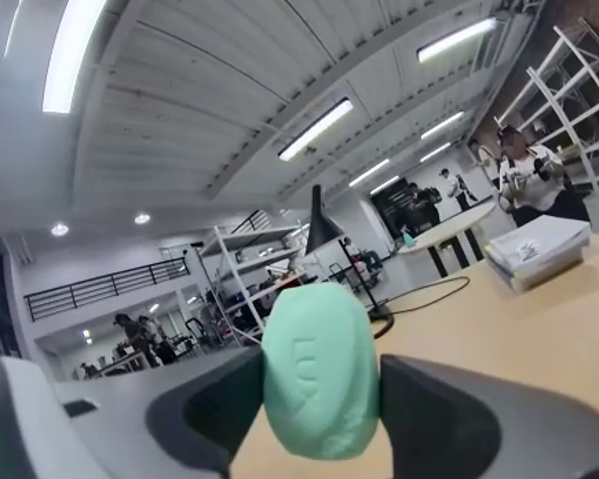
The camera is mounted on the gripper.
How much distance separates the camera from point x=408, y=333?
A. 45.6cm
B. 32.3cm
A
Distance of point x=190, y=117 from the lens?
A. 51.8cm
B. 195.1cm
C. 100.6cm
B
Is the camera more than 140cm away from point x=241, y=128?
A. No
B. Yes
B
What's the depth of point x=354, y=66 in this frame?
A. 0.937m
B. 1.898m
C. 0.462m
B
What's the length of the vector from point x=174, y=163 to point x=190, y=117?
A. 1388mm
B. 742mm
B
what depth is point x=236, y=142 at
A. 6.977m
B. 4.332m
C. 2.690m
C
